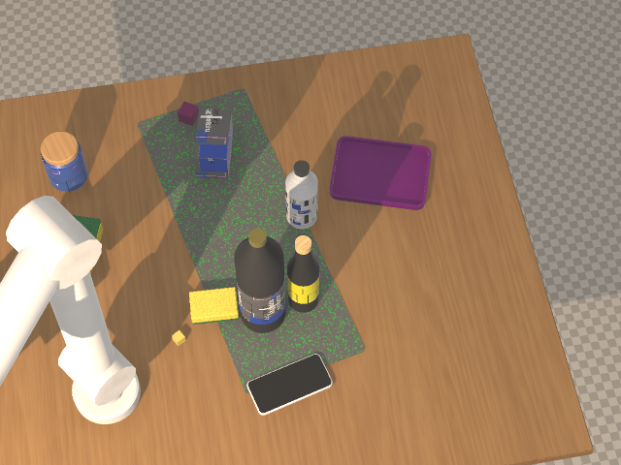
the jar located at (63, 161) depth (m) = 2.40
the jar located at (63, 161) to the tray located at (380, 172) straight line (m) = 0.64
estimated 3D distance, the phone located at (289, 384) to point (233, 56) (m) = 1.66
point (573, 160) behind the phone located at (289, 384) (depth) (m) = 1.25
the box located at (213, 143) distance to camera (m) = 2.46
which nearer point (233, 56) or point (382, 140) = point (382, 140)
